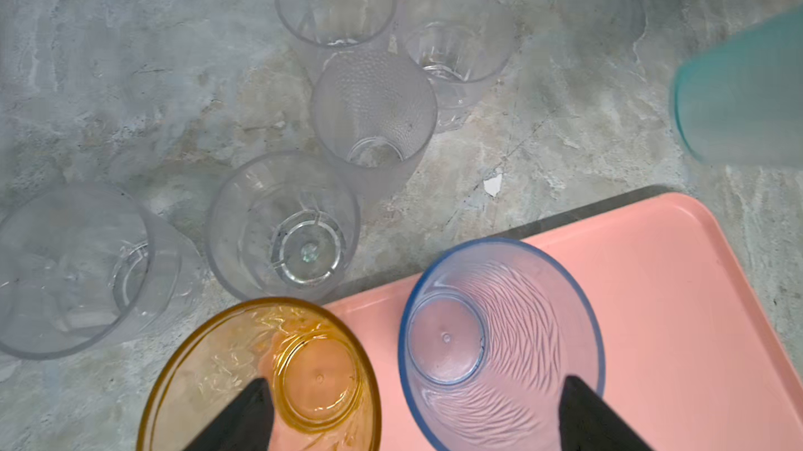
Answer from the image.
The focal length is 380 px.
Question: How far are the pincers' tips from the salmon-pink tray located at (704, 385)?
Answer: The salmon-pink tray is 0.307 m away.

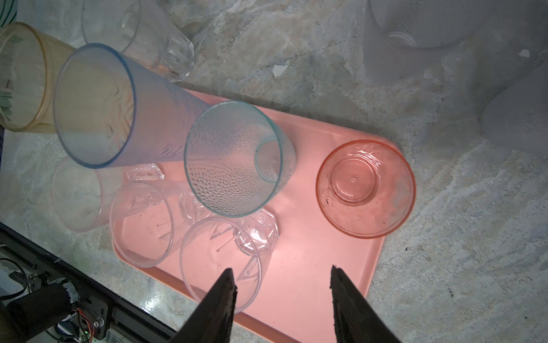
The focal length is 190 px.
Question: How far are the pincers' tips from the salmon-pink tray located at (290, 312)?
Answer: The salmon-pink tray is 0.202 m away.

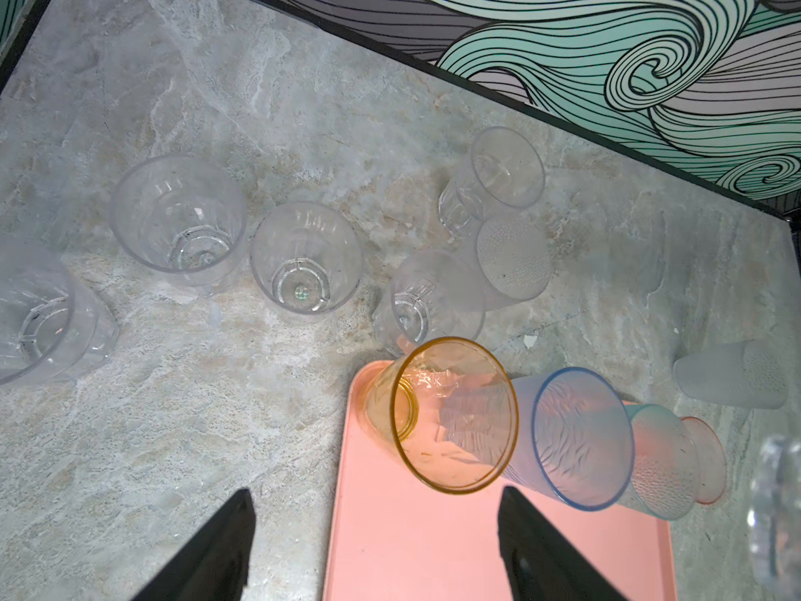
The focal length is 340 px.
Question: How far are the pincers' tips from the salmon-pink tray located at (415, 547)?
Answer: The salmon-pink tray is 0.266 m away.

